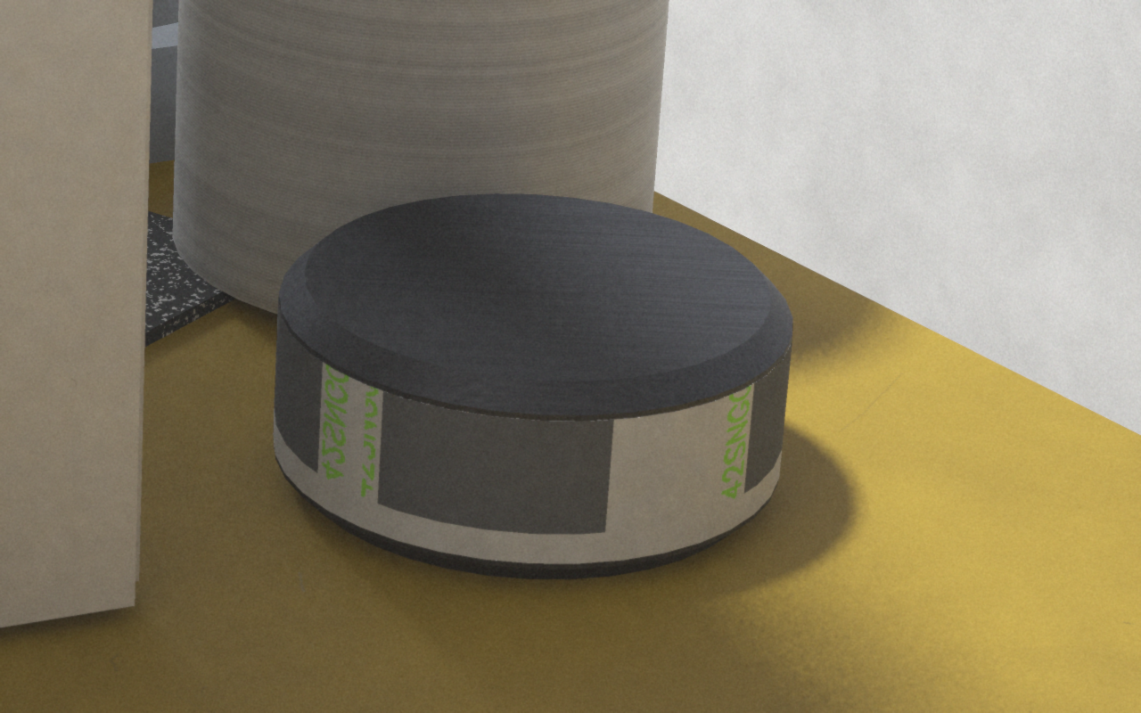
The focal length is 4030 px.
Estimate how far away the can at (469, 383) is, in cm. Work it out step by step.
Actual span ≈ 8.3 cm
Endpoints: (275, 376), (786, 397)
Span in pixels = √((786 − 275)² + (397 − 376)²) = 511 px
Distance = focal length × actual span ÷ span in pixels = 4030 × 8.3 ÷ 511 = 65.5 cm
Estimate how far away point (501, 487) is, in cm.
63.2
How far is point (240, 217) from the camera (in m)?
0.722
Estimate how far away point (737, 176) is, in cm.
121.9
